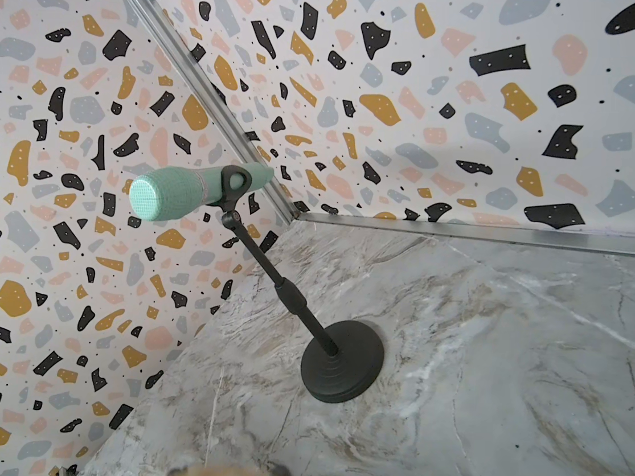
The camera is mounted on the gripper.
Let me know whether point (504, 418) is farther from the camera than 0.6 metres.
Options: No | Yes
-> No
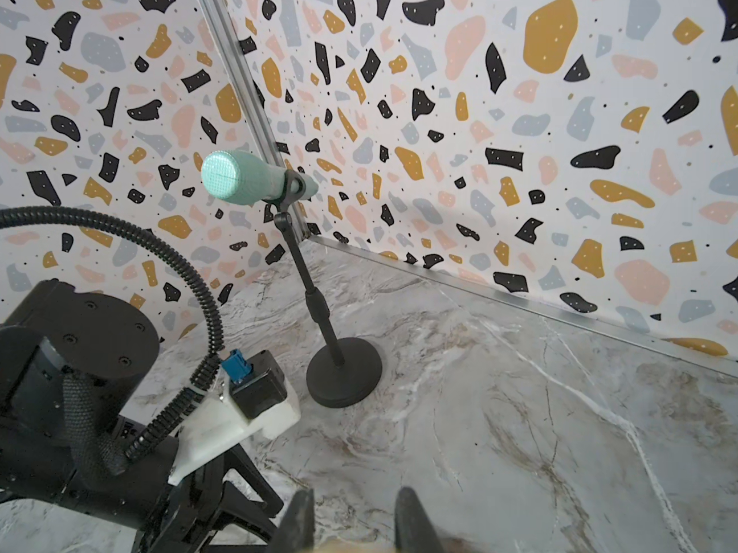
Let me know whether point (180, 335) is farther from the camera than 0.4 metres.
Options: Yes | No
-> Yes
